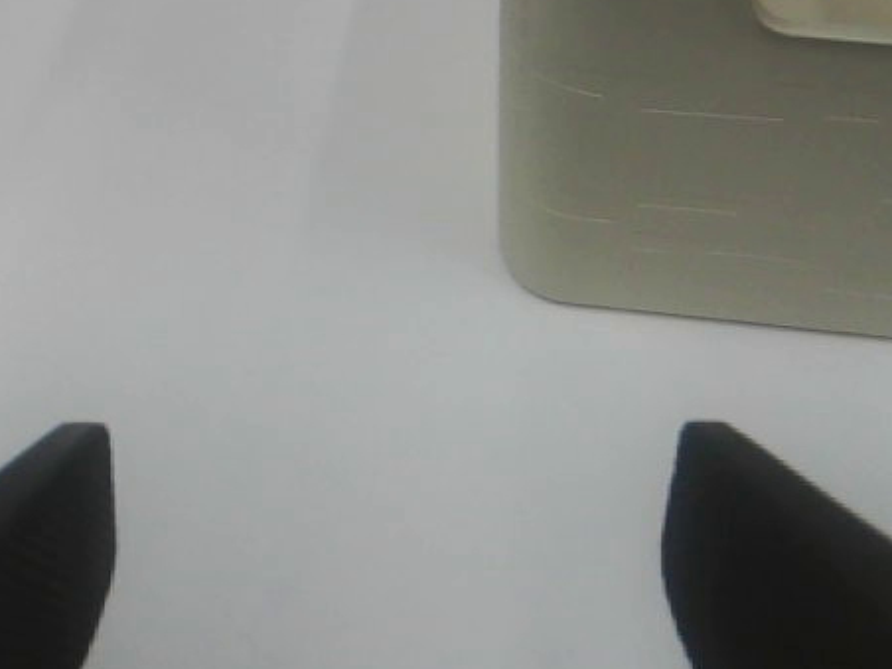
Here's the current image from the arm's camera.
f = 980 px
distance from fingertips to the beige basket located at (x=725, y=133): 24.0 centimetres
